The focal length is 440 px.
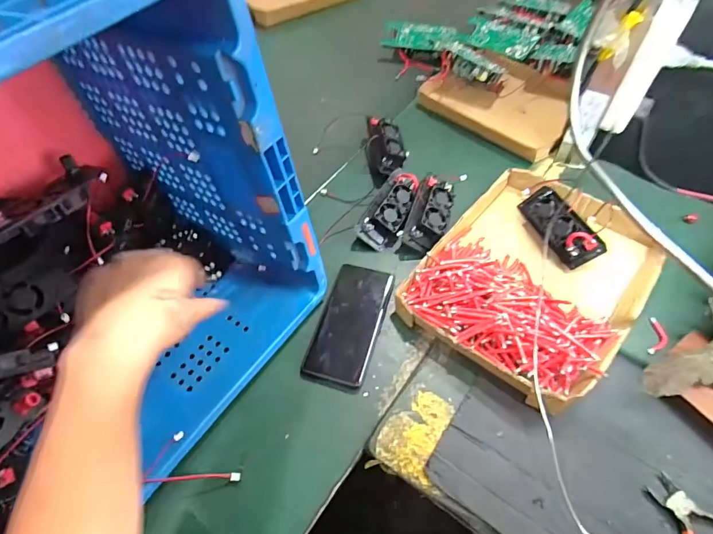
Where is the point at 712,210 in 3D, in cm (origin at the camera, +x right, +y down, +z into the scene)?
(51.9, -8.2, 63.8)

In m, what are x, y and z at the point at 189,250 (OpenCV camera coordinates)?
(-0.219, -0.022, 0.575)

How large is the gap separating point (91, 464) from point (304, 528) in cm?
23.4

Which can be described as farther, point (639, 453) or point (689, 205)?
point (689, 205)

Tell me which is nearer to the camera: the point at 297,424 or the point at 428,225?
the point at 297,424

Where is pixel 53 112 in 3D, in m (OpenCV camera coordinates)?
(-0.343, -0.175, 0.497)

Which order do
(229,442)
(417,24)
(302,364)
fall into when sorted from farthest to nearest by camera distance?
(417,24) > (302,364) > (229,442)

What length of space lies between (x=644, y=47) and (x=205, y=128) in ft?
1.796

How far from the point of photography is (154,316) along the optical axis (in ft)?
1.075

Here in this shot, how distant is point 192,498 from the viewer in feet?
1.472

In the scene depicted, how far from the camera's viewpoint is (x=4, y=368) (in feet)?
1.375

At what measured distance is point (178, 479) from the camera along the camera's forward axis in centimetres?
44.7

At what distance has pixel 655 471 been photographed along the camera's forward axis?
0.450 meters

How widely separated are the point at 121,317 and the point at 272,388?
0.241 m

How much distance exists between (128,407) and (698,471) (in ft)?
1.787

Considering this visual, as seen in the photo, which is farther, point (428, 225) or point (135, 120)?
point (428, 225)

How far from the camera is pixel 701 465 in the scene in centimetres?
45.3

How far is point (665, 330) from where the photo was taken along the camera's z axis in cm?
55.0

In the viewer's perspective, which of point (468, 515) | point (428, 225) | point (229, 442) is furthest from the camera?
point (428, 225)

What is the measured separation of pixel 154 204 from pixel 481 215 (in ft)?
1.536

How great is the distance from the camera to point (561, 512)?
43.3 cm

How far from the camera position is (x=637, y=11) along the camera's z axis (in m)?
0.536

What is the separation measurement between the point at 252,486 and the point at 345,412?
0.124m
